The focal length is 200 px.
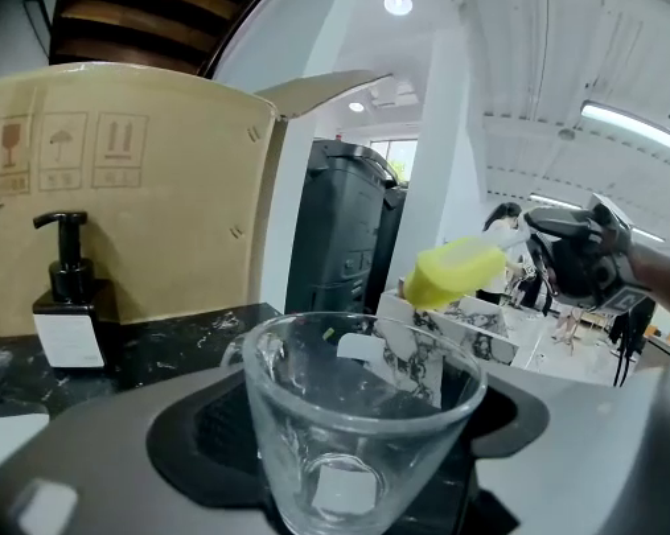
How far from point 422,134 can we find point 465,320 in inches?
43.08

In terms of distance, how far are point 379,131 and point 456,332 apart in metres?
5.87

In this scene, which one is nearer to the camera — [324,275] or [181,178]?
[181,178]

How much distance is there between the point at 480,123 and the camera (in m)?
1.84

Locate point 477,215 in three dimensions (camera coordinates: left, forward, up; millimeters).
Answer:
(-3835, 4519, 1414)

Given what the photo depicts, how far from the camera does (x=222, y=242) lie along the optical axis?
0.786 feet

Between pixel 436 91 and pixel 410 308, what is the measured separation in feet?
4.38

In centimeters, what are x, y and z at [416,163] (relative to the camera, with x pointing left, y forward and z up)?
(-47.9, 104.5, 62.7)

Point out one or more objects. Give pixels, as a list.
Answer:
- clear glass cup (358, 422)
- soap dispenser (68, 297)

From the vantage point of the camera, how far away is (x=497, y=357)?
0.42m

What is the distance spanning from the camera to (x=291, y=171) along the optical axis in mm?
519

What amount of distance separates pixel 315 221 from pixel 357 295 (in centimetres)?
45.7

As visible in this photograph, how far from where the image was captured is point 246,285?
0.978ft

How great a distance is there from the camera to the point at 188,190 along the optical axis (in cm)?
18.4

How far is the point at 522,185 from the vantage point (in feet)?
10.08

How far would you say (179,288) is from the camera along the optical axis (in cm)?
22.0

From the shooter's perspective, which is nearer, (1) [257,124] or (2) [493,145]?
(1) [257,124]

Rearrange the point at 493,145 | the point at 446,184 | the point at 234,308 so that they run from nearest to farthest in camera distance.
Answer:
the point at 234,308 < the point at 446,184 < the point at 493,145
